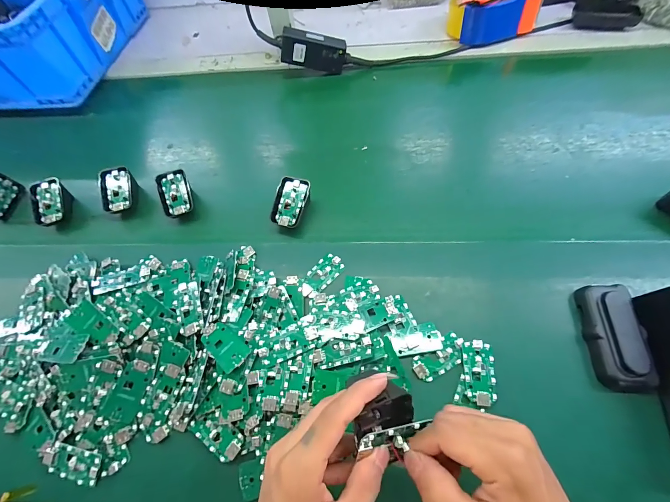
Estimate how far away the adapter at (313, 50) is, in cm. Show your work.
Opposite edges: (281, 43), (345, 58)
Actual size ~ 12.0 cm
Apparent size = sqrt((345 - 281)**2 + (58 - 43)**2) = 66 px
Focal length ~ 320 px
Depth = focal length * actual size / apparent size = 320 * 12.0 / 66 = 58.2 cm
